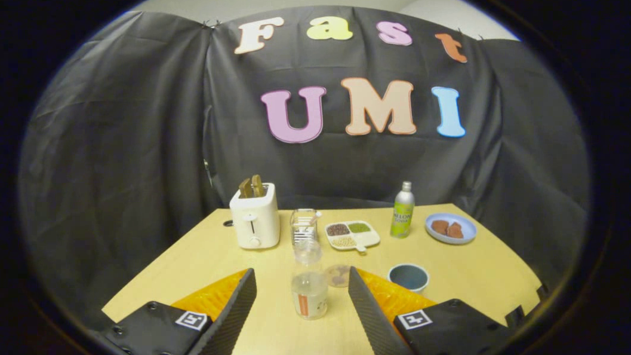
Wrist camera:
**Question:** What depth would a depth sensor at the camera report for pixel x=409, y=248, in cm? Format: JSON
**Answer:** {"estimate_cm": 46.7}

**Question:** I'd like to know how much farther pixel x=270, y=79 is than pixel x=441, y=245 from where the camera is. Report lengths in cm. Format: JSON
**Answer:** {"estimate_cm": 36.2}

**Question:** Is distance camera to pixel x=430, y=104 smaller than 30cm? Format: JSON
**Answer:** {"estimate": false}

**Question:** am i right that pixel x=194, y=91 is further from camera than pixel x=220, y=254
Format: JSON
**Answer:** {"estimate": true}

